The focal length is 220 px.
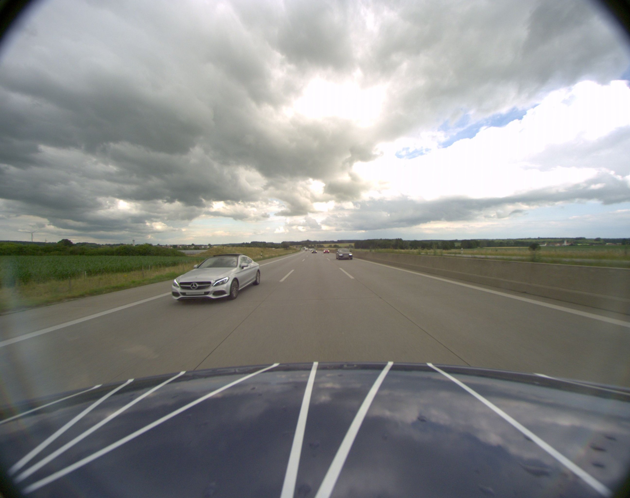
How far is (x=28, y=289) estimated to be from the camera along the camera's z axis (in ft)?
53.9

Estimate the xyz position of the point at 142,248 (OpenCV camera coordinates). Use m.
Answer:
(-49.58, -0.89, 63.11)

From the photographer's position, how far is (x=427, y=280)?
10.5m

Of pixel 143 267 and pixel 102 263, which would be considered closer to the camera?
pixel 143 267

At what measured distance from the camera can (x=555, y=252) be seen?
27262 mm

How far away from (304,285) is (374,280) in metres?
3.52

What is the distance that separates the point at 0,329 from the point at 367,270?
1533 centimetres

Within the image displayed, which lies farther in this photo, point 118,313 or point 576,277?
point 118,313

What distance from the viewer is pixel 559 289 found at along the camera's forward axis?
18.9ft

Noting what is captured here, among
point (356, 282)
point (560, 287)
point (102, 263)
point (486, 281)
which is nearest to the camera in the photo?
point (560, 287)

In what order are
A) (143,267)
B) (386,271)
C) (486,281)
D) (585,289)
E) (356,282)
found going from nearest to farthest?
(585,289) → (486,281) → (356,282) → (386,271) → (143,267)

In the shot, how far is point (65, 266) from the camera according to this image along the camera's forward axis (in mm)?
26385

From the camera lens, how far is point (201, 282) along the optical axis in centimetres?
653

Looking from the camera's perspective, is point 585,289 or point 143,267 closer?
point 585,289

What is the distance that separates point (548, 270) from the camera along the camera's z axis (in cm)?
606

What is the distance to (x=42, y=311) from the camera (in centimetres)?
687

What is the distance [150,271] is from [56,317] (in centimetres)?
2817

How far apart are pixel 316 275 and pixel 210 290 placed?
764 centimetres

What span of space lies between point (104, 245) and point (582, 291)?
93.2 m

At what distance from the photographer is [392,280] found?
10666mm

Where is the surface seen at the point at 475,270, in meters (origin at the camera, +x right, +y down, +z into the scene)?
(6.31, 0.74, 8.80)

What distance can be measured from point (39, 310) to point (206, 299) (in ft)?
18.0

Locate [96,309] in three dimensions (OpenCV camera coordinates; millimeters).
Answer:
(-6741, 1792, 6794)
